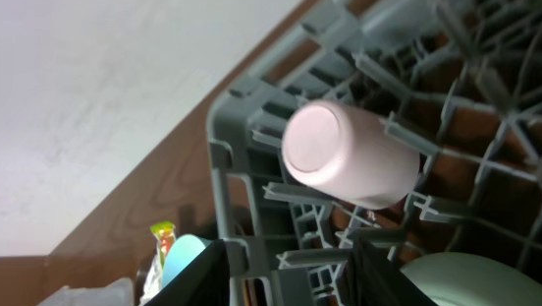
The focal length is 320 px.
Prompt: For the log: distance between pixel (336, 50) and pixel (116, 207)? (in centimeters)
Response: 62.8

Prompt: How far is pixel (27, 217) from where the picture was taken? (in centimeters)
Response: 78.6

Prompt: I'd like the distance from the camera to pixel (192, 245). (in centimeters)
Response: 39.9

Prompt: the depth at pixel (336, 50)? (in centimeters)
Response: 27.1

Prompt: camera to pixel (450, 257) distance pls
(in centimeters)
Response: 17.4

